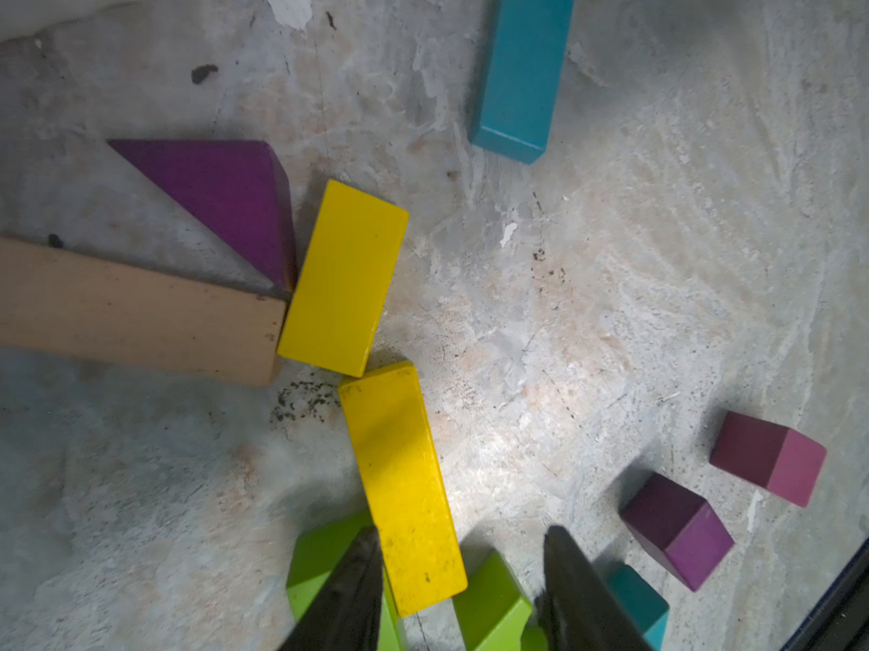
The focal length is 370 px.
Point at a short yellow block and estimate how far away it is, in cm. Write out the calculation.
Location: (341, 275)
Opposite edges: (318, 366), (369, 195)
Size in the image = sqrt((369 - 318)^2 + (366 - 195)^2) = 178 px
Real size: about 6.0 cm
Depth = focal length * real size / size in the image = 370 * 6.0 / 178 = 12.5 cm
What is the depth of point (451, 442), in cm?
16.0
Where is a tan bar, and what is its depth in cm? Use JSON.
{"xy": [111, 305], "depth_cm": 11.4}
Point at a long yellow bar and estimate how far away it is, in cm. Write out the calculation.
Location: (404, 484)
Opposite edges: (374, 370), (436, 603)
Size in the image = sqrt((436 - 374)^2 + (603 - 370)^2) = 241 px
Real size: about 9.1 cm
Depth = focal length * real size / size in the image = 370 * 9.1 / 241 = 14.0 cm
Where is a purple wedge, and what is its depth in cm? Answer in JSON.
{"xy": [222, 191], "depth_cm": 10.6}
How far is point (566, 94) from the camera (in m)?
0.164
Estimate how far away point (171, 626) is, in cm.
13.7
